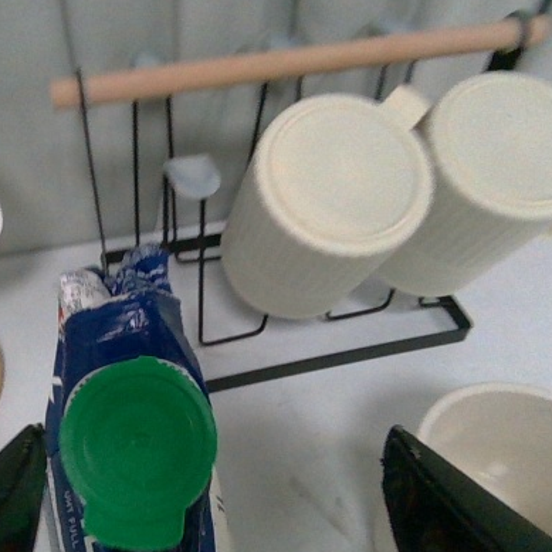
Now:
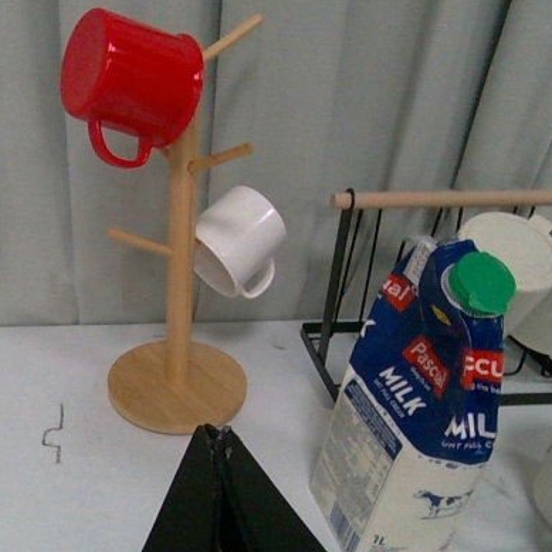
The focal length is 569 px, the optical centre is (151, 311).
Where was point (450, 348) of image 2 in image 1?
hidden
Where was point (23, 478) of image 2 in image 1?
out of view
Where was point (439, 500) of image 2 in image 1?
out of view
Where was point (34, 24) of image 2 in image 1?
out of view
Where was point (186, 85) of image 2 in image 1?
out of view
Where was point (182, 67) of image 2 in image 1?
out of view
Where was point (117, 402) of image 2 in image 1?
out of view
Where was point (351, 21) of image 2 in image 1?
out of view
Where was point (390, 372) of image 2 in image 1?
hidden
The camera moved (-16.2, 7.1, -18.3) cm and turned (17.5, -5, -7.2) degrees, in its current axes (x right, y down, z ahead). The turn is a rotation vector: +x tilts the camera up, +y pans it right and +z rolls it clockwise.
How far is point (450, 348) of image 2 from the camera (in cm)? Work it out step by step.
Match in image 1: hidden, so can't triangulate
Depth: about 29.8 cm
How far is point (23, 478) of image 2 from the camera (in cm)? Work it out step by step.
Match in image 1: out of view, so can't triangulate
Depth: about 43.1 cm
